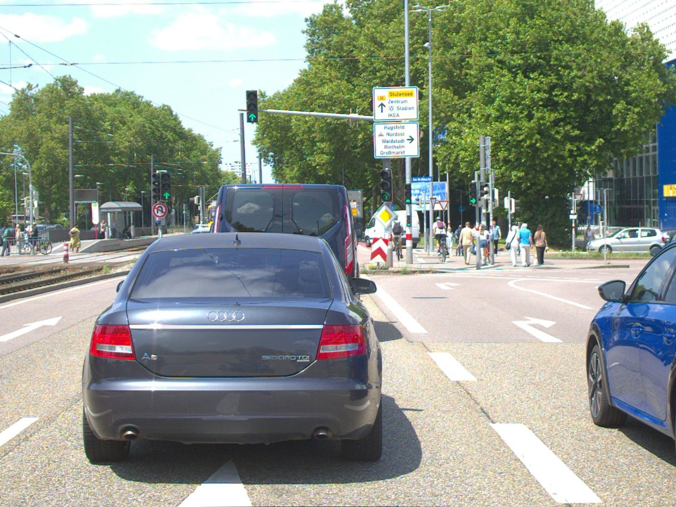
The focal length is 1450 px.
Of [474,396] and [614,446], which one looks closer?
[614,446]

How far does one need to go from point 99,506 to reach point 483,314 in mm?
16757

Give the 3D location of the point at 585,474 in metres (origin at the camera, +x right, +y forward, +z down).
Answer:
(1.49, 8.76, 1.32)

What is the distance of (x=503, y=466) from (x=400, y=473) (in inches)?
28.3

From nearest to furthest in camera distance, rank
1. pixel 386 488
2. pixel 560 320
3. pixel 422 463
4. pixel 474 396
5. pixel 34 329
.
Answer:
pixel 386 488 < pixel 422 463 < pixel 474 396 < pixel 34 329 < pixel 560 320

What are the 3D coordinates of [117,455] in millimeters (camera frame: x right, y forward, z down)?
(-1330, 8706, 1207)

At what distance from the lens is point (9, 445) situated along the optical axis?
968 cm

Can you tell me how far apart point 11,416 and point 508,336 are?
31.3ft

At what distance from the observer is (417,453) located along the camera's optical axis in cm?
953

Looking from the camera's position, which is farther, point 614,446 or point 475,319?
point 475,319

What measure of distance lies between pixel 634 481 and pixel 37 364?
8.38 meters

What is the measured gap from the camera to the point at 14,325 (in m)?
21.2

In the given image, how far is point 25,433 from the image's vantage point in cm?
1026

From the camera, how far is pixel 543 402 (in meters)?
12.3

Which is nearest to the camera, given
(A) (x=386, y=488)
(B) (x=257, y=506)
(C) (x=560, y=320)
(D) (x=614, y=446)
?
(B) (x=257, y=506)

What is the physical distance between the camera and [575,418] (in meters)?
11.4

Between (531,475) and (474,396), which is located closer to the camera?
(531,475)

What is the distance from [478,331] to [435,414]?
28.8 feet

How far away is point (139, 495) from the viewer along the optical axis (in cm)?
805

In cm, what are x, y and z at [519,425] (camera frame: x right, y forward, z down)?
(136, 1089, 128)

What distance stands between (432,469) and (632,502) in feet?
4.53

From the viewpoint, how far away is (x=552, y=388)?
1336 cm

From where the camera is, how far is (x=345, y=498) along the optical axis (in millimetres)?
7960
